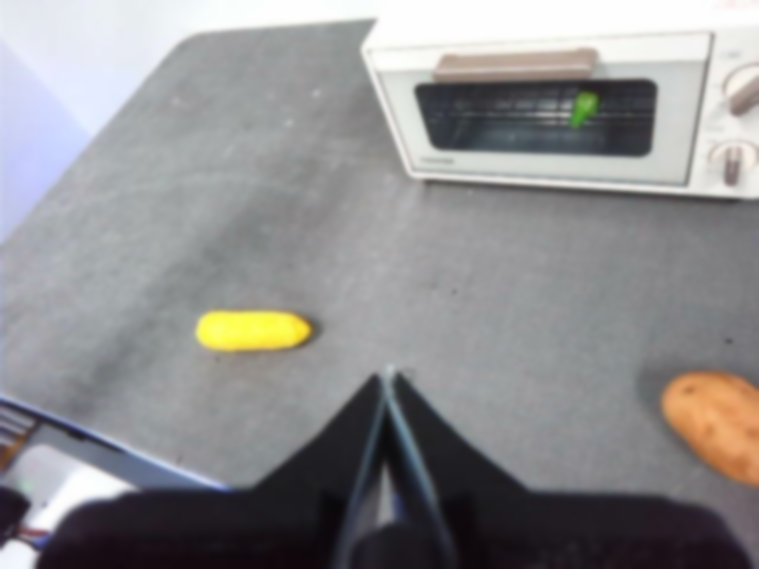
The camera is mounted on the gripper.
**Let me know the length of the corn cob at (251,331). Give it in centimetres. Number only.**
13.4

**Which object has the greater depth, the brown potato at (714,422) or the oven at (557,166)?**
oven

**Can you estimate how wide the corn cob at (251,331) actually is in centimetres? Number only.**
4.2

